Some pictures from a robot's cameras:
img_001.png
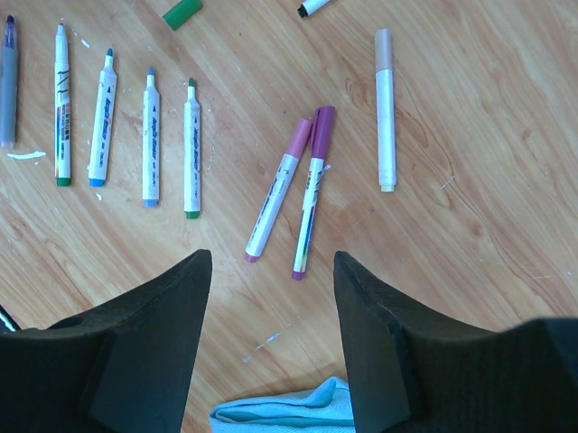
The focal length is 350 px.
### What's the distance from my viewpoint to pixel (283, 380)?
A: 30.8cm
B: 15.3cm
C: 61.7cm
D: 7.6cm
A: 30.8cm

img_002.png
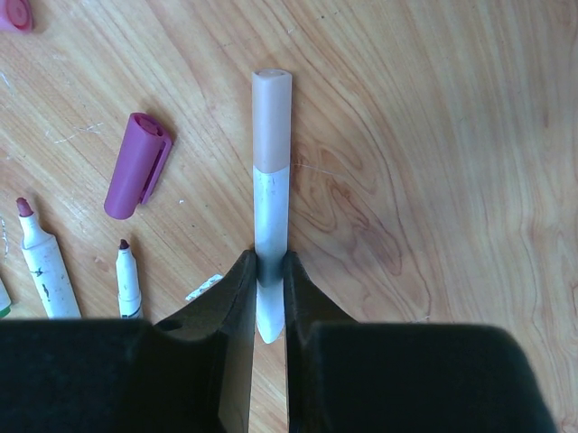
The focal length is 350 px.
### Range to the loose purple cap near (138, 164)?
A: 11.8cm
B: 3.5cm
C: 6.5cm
A: 11.8cm

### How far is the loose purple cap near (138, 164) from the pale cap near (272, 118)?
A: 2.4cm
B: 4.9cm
B: 4.9cm

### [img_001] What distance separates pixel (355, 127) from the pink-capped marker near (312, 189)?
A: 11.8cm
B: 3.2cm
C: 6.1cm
C: 6.1cm

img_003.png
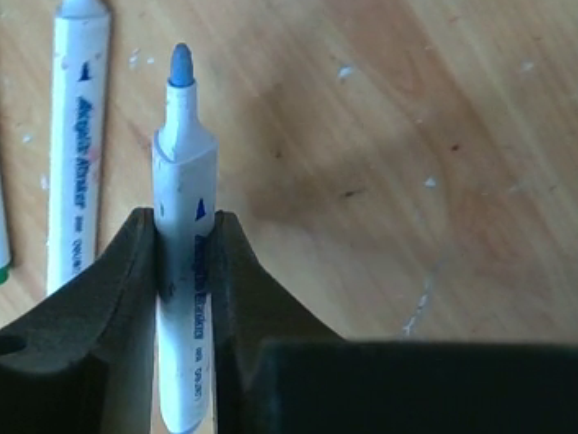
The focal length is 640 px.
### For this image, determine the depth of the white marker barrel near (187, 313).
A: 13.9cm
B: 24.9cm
A: 13.9cm

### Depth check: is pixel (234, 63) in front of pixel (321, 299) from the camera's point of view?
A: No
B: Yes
B: Yes

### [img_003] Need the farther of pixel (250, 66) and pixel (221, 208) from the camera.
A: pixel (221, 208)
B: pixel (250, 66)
A: pixel (221, 208)

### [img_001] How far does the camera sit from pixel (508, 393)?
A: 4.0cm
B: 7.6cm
A: 4.0cm

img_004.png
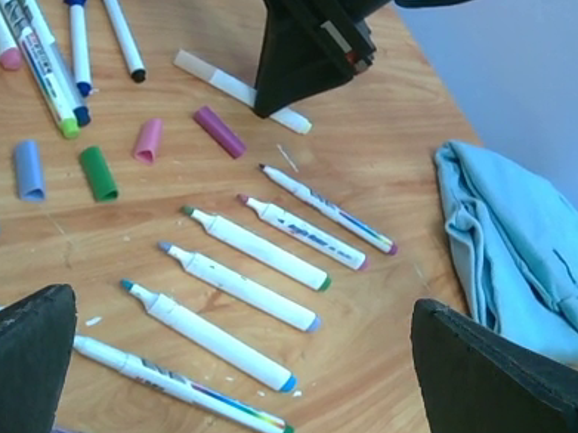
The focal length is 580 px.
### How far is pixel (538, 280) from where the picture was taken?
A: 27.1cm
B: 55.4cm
B: 55.4cm

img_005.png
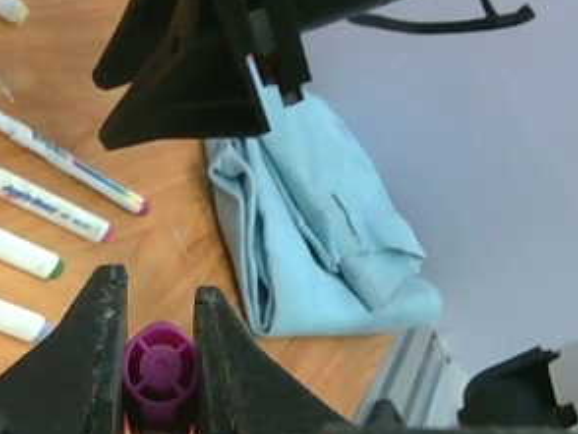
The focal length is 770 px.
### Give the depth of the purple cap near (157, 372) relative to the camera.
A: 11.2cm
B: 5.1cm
A: 11.2cm

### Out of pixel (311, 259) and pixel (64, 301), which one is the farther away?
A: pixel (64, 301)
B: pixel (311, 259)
B: pixel (311, 259)

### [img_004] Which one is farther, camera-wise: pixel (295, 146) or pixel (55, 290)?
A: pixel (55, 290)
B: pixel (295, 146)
B: pixel (295, 146)

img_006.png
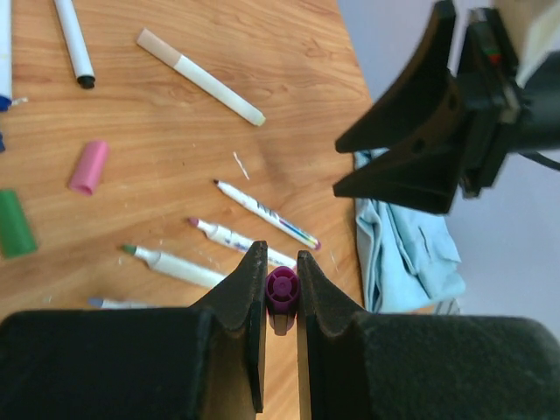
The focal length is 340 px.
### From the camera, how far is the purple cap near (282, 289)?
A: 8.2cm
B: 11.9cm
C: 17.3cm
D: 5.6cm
B: 11.9cm

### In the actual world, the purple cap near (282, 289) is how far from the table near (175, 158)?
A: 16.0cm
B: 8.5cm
A: 16.0cm

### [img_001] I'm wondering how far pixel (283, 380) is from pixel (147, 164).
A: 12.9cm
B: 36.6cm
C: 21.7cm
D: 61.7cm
C: 21.7cm

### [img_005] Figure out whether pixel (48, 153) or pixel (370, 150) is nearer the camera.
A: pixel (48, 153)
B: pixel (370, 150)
A: pixel (48, 153)

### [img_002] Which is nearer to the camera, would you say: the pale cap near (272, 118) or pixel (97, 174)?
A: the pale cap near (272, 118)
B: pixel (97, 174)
A: the pale cap near (272, 118)

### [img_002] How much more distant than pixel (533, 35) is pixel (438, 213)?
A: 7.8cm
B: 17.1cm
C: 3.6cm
C: 3.6cm

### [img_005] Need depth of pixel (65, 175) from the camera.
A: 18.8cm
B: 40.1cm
B: 40.1cm

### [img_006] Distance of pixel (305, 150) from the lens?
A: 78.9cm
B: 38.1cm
B: 38.1cm

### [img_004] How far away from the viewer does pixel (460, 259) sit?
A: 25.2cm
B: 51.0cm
B: 51.0cm

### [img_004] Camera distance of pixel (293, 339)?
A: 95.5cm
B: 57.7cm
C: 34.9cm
C: 34.9cm

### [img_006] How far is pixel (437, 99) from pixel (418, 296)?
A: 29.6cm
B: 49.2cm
A: 29.6cm

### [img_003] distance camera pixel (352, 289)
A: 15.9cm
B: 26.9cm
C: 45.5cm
A: 15.9cm

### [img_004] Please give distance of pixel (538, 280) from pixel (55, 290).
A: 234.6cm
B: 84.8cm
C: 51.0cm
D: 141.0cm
C: 51.0cm

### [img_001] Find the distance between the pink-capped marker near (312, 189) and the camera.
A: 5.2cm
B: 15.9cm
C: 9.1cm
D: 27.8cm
D: 27.8cm

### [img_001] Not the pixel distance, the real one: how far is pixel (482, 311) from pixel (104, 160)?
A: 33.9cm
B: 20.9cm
A: 33.9cm

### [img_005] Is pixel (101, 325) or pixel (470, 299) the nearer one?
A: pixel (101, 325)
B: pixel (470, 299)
A: pixel (101, 325)

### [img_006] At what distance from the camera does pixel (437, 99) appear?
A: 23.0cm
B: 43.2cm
A: 23.0cm

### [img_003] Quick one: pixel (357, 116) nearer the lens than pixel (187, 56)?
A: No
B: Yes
A: No

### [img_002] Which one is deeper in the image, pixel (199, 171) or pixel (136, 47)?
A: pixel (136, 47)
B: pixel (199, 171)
B: pixel (199, 171)

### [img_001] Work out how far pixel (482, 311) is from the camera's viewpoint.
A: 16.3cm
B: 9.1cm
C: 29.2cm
C: 29.2cm

